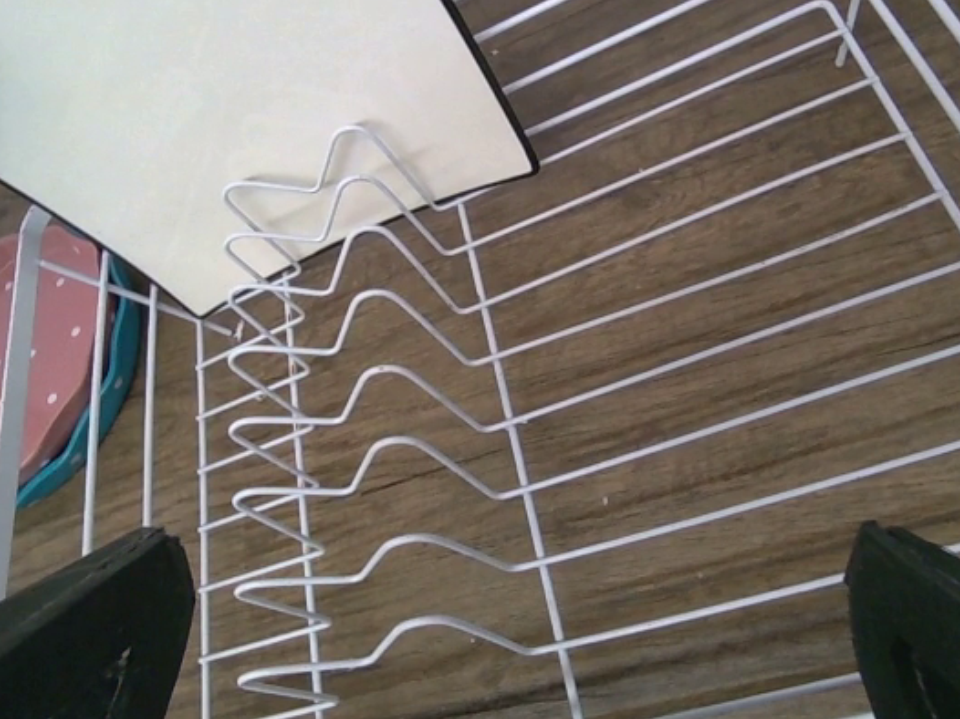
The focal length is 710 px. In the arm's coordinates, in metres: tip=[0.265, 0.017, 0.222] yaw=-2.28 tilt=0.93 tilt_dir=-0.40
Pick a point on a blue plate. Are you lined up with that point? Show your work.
Blue plate: at (61, 469)
Spot straight below the gripper: (708, 614)
Error right in the image ~ -0.358 m
Error up in the image ~ 0.076 m
Image right, in the arm's axes = (cos(yaw), sin(yaw)) = (cos(-2.28), sin(-2.28)) = (-0.651, -0.759)
Image up, in the arm's axes = (-sin(yaw), cos(yaw)) = (0.759, -0.651)
Move = error right * image right + error up * image up = -0.358 * (-0.651, -0.759) + 0.076 * (0.759, -0.651) = (0.291, 0.222) m
Target = tip + move = (0.265, 0.017) + (0.291, 0.222) = (0.556, 0.239) m
Length of the move = sqrt(0.291**2 + 0.222**2) = 0.366 m
Lined up (within 0.02 m)? 0.366 >= 0.02, so no
